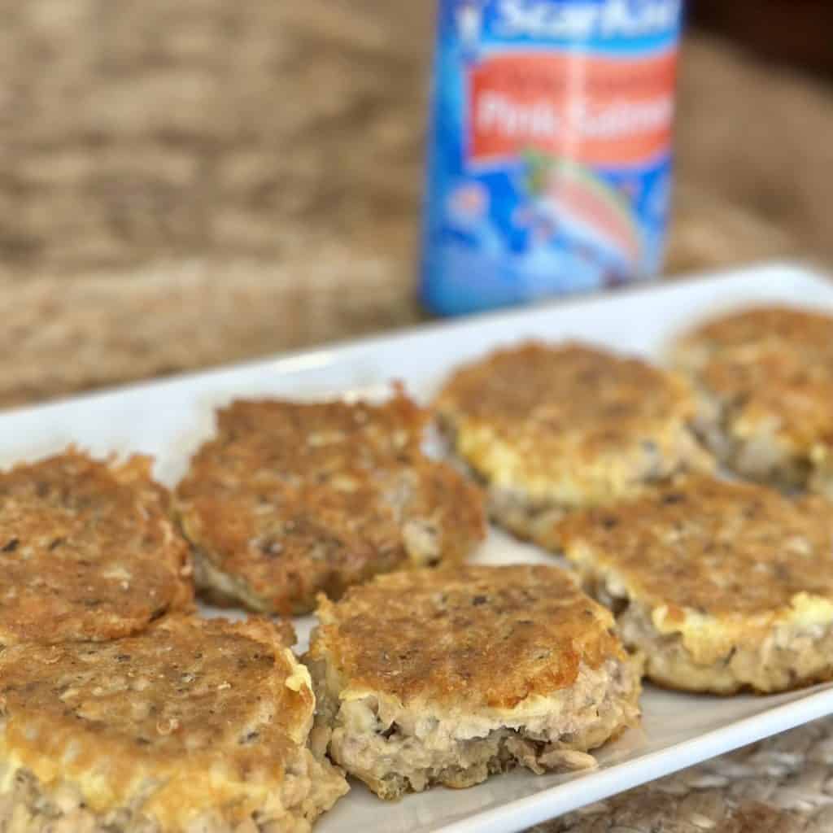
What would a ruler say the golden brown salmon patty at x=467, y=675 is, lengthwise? 0.069 m
